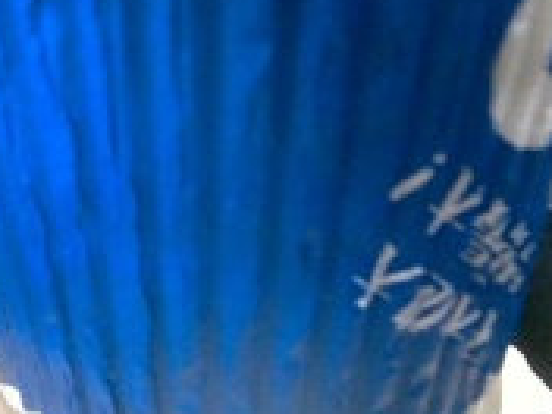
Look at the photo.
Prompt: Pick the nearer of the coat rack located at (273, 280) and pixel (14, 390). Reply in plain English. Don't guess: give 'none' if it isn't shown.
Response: none

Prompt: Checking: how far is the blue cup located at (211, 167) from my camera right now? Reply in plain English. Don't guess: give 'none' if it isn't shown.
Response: Maybe 5 cm.

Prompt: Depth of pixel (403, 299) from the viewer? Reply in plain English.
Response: 6 cm or so.

